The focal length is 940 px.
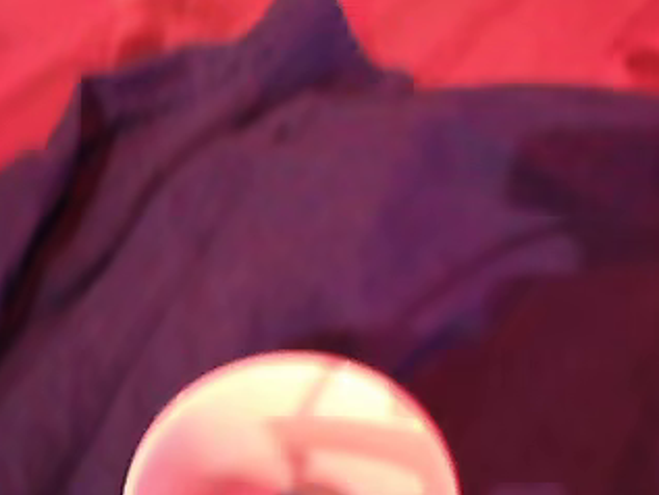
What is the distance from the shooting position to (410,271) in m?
0.327

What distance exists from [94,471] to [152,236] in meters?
0.086

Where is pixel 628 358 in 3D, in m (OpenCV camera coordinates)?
(0.108, 0.040, 0.335)

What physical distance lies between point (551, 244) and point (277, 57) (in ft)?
0.431

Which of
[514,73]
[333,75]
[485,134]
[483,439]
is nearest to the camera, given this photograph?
[483,439]

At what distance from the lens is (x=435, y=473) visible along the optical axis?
0.231 m

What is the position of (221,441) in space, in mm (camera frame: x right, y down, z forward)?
(-29, 51, 244)

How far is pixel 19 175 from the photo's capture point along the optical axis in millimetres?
331

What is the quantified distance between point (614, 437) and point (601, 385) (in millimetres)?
20

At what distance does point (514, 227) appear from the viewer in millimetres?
349

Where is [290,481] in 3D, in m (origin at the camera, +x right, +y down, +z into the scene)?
(-0.011, 0.068, 0.266)

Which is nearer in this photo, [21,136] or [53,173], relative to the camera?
[53,173]

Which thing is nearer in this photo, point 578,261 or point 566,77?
point 578,261

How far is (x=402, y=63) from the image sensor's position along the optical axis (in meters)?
0.427

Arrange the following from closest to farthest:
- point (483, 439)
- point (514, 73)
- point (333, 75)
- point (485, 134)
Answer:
point (483, 439) → point (485, 134) → point (333, 75) → point (514, 73)

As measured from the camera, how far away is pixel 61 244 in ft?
1.108

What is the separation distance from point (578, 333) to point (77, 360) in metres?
0.177

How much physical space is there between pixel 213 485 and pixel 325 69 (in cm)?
19.3

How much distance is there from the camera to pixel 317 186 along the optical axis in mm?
328

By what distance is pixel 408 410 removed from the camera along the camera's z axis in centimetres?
23.9

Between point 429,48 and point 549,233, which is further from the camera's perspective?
point 429,48

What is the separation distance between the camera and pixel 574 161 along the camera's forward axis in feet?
1.147

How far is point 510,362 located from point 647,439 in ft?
0.176
